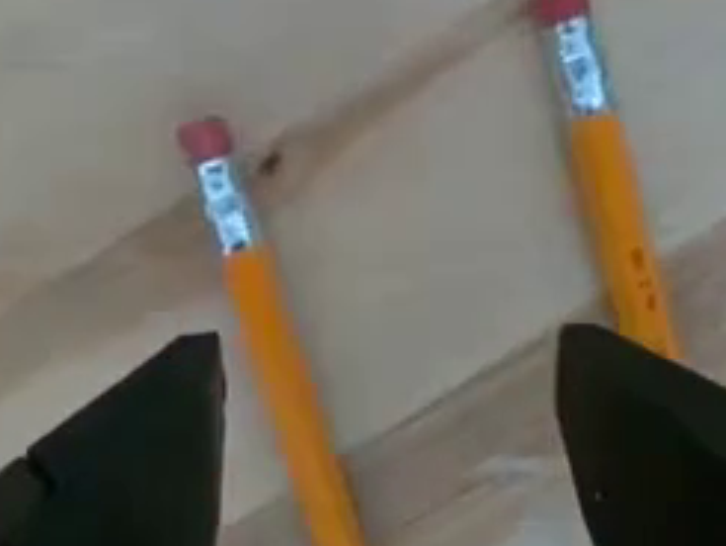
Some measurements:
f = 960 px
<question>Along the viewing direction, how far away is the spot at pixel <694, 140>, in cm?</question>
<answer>15</answer>
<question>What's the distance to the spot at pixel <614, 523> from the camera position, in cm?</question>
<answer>10</answer>
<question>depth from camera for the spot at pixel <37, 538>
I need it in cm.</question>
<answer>6</answer>
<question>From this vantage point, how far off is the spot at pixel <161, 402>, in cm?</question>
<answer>8</answer>
